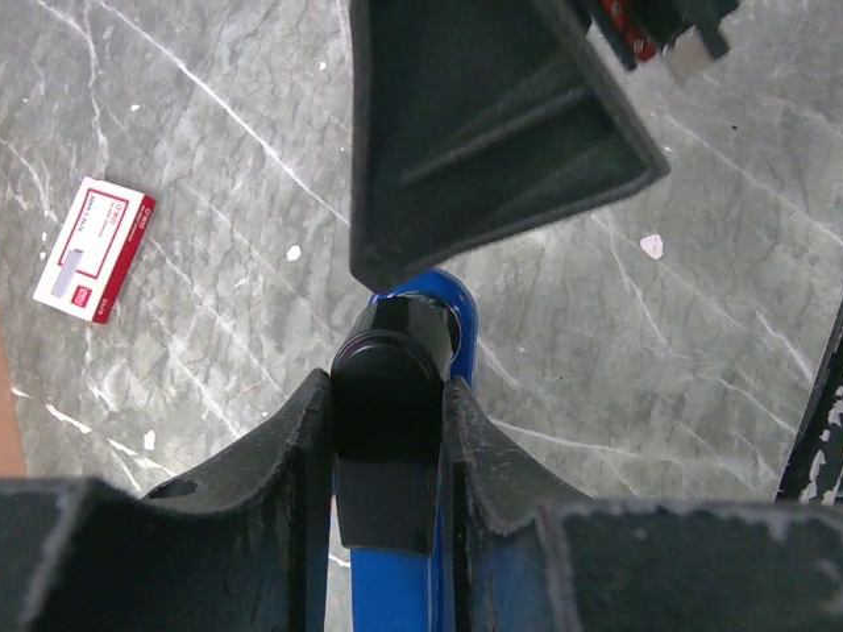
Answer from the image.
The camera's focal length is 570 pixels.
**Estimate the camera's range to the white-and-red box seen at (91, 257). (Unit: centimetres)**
About 28 centimetres.

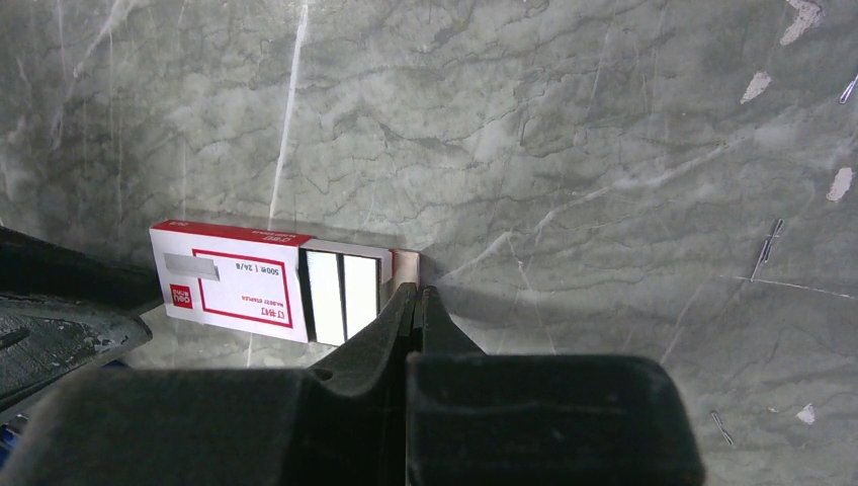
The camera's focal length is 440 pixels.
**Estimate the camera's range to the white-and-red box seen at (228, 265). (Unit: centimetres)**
About 16 centimetres.

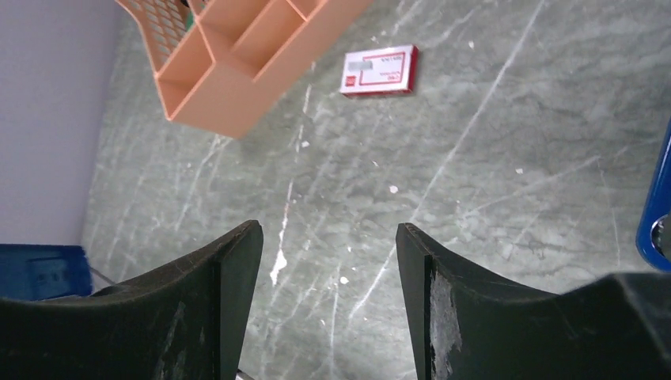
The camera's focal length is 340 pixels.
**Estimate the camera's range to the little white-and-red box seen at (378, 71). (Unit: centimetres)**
About 30 centimetres.

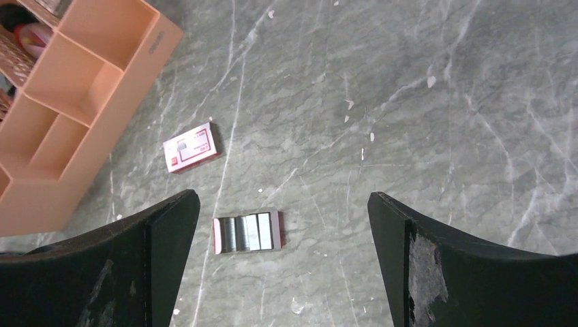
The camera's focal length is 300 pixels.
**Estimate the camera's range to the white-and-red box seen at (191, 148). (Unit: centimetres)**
About 34 centimetres.

